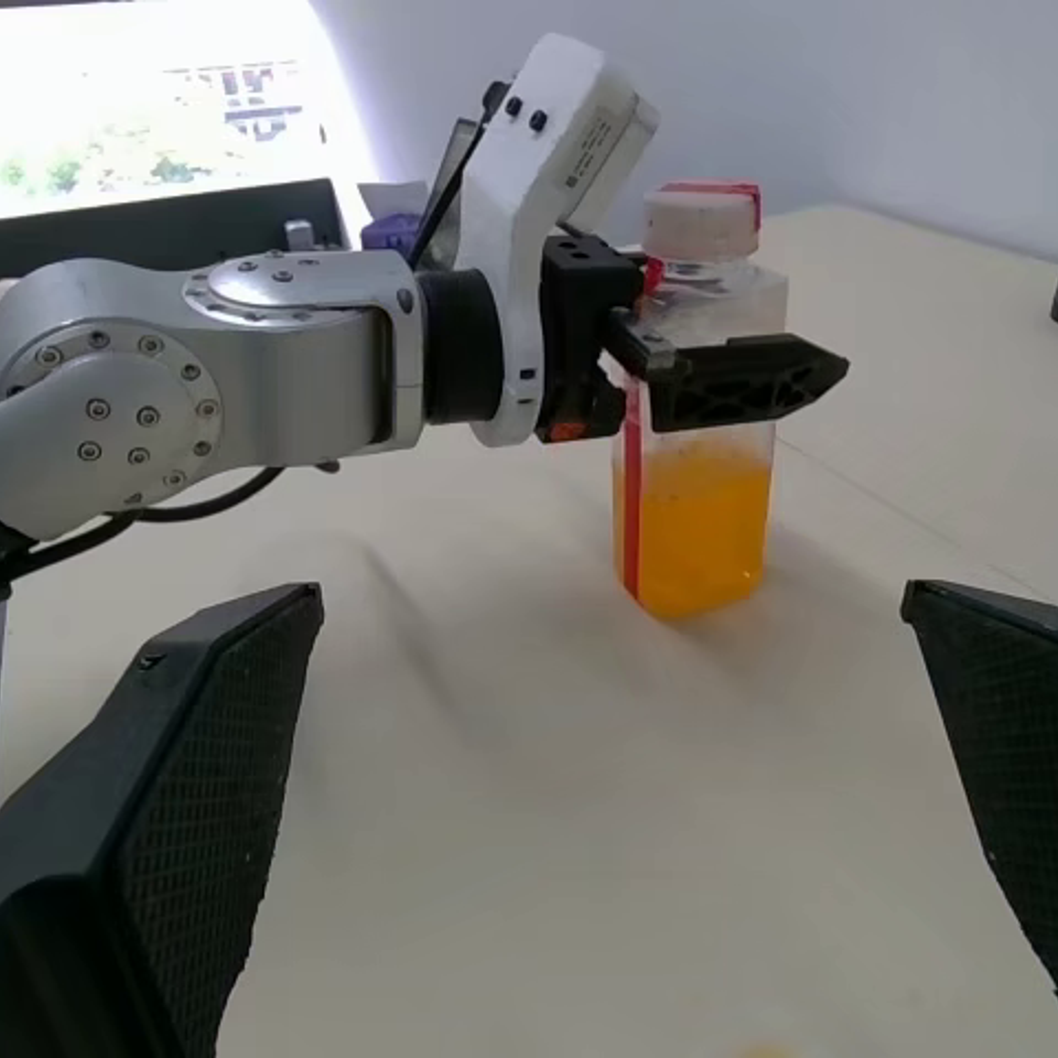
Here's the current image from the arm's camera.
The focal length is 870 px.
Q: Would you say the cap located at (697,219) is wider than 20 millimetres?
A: yes
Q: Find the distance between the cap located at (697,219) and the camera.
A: about 28 centimetres
